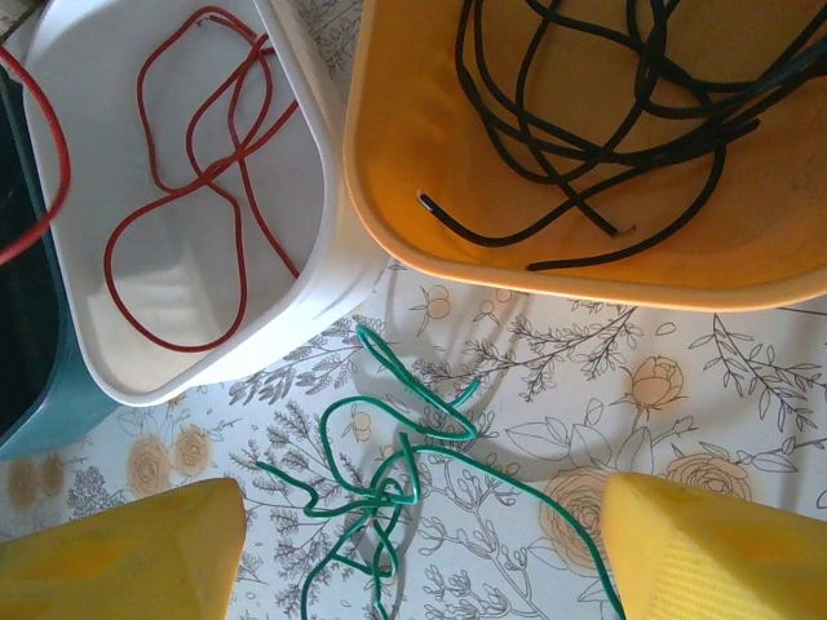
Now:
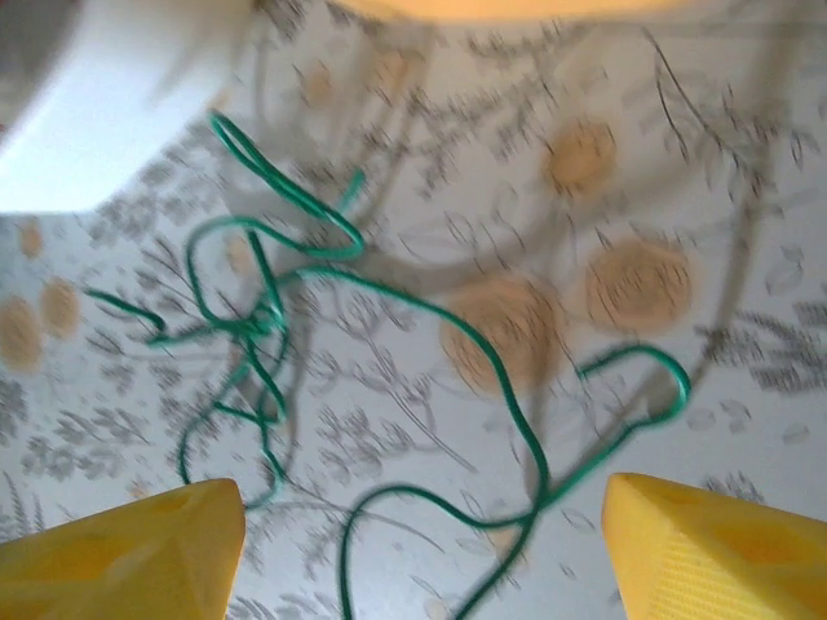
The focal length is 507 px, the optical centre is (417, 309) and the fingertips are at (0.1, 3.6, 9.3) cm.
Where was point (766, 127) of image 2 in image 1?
[804, 382]
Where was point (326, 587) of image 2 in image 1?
out of view
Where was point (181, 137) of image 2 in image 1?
[323, 330]
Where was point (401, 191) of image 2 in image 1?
[506, 393]
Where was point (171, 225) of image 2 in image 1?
[302, 394]
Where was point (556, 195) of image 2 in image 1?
[636, 411]
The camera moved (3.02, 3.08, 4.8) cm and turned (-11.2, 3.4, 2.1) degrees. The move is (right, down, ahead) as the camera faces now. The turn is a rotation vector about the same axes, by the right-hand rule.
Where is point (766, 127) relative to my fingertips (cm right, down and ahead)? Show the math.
In image 1: (804, 382)
Lens distortion: small
Without the rotation = (804, 382) rotated by (11.2, -3.4, -2.1) degrees = (757, 268)
Disparity in y = 268 − 127 = 141 px
Pixels from centre = 268 − 309 = -41 px
Depth = (focal length × move down − pixels from centre × move ahead) / disparity = (507 × 3.08 − (-41) × 4.8) / 141 = (1561.56 − (-196.8)) / 141 = 1758.36 / 141 = 12.5 cm
Right of the camera ≈ 8.8 cm
Down from the camera ≈ -4.6 cm
From the fingertips = (right, down, depth) − fingertips = (8.8, -4.6, 12.5) − (0.1, 3.6, 9.3) = (8.7, -8.2, 3.2) cm
Between the fingers? no
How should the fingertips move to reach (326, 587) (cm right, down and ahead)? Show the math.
In image 1: out of view, so can't triangulate
Estimated depth ≈ 19.6 cm
Right of the camera ≈ -3.6 cm
Down from the camera ≈ 10.9 cm
From the fingertips = (right, down, depth) − fingertips = (-3.6, 10.9, 19.6) − (0.1, 3.6, 9.3) = (-3.7, 7.3, 10.3) cm
Between the fingers? no
